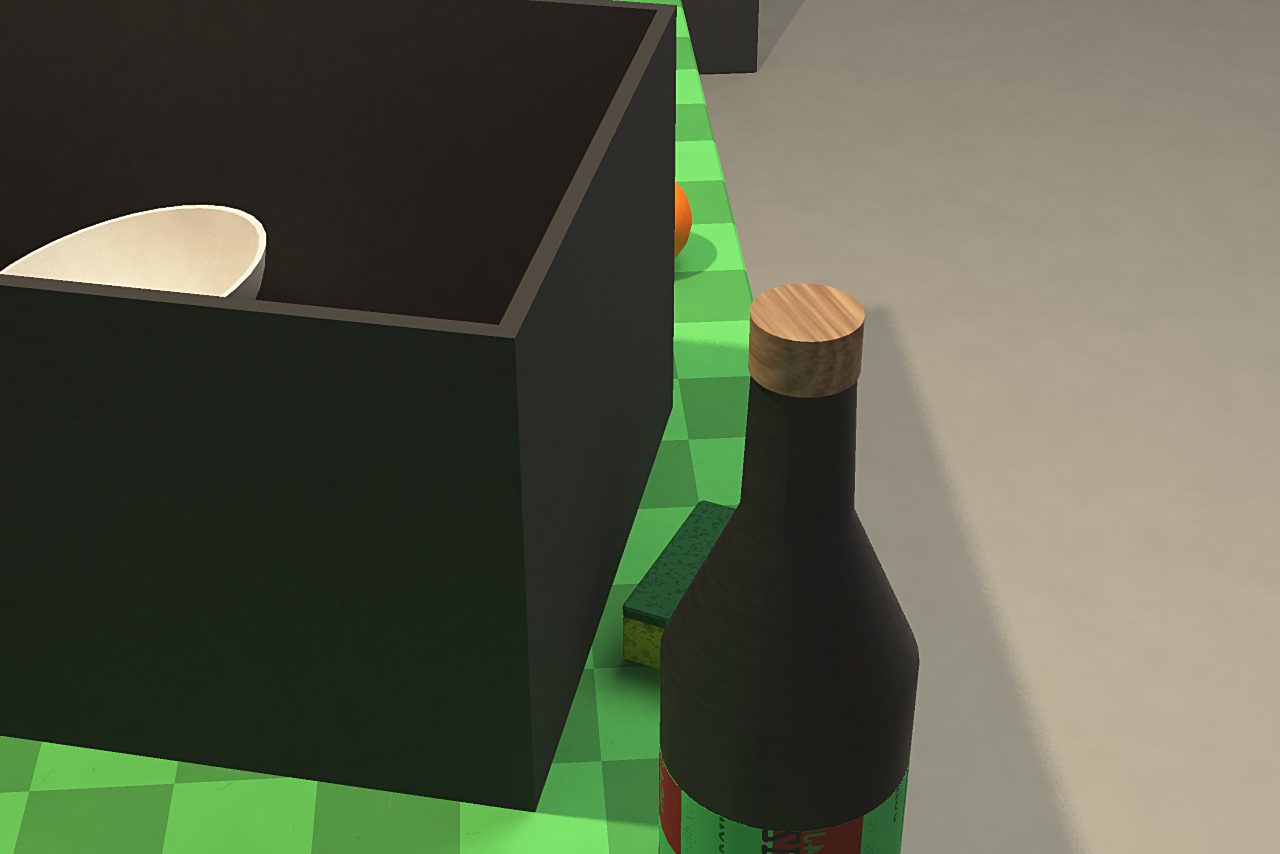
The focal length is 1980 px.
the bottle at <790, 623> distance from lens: 54 centimetres
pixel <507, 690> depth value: 75 centimetres
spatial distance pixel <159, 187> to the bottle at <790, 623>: 57 centimetres
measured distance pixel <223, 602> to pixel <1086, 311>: 186 centimetres
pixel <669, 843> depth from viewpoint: 60 centimetres
